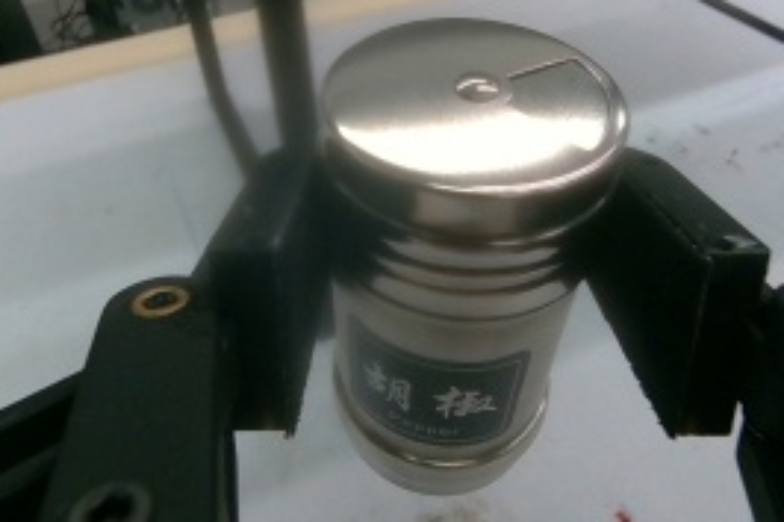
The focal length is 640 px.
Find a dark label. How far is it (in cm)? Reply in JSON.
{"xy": [443, 402], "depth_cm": 8.8}
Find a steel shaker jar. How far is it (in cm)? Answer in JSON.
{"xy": [476, 113], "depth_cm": 7.6}
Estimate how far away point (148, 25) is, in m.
1.525
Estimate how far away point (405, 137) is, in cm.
7.2
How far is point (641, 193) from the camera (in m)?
0.083
